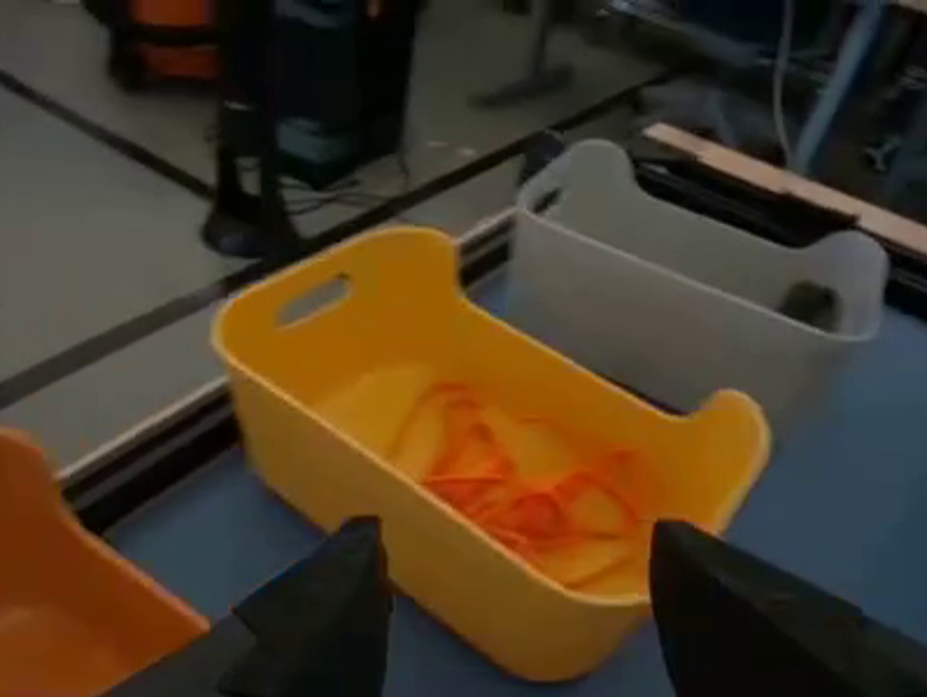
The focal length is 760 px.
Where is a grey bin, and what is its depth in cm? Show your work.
Pixel: (697, 290)
Edge pixels: (516, 228), (855, 351)
Apparent size = sqrt((855 - 516)^2 + (351 - 228)^2) = 361 px
Real size: about 18.1 cm
Depth = focal length * real size / apparent size = 760 * 18.1 / 361 = 38.1 cm
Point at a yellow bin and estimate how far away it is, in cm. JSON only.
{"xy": [487, 493], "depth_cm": 34.2}
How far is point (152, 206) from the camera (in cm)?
210.4
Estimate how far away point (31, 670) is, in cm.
26.1
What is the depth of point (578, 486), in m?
0.347
